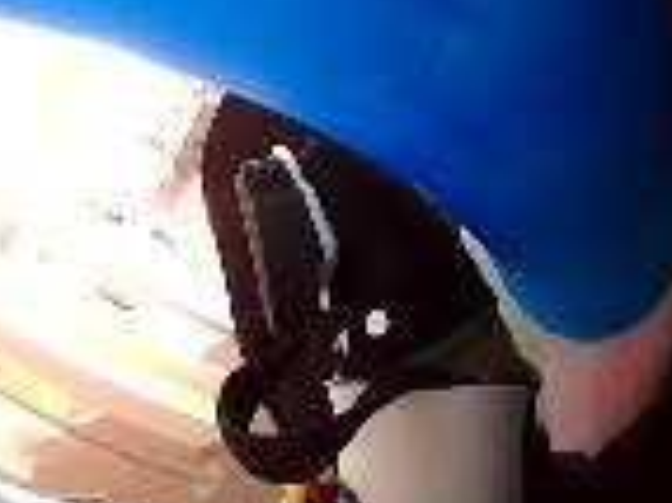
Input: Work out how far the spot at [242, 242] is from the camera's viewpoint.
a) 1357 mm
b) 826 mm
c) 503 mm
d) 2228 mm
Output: c)
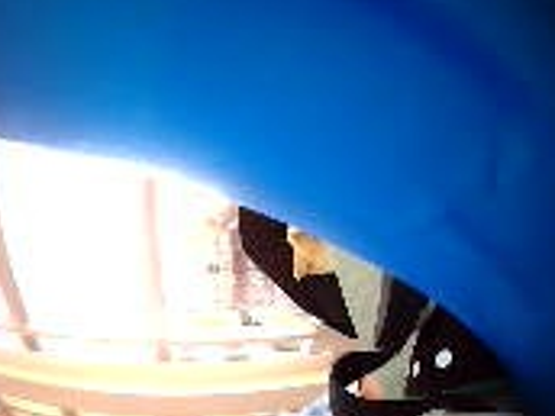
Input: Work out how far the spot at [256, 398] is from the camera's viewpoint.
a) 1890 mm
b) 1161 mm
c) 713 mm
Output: b)
